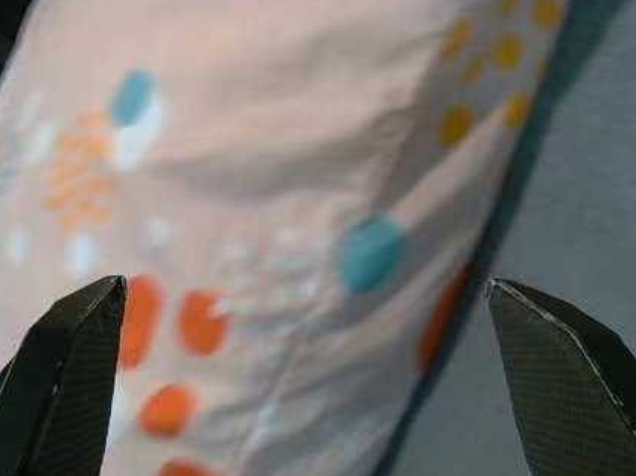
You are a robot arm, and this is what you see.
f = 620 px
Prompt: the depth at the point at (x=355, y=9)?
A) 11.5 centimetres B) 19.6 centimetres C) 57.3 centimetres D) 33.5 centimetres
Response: B) 19.6 centimetres

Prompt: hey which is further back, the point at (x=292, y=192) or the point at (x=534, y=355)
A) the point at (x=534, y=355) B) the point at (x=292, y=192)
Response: B) the point at (x=292, y=192)

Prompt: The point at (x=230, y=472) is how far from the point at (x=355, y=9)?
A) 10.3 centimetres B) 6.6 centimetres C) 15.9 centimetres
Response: C) 15.9 centimetres

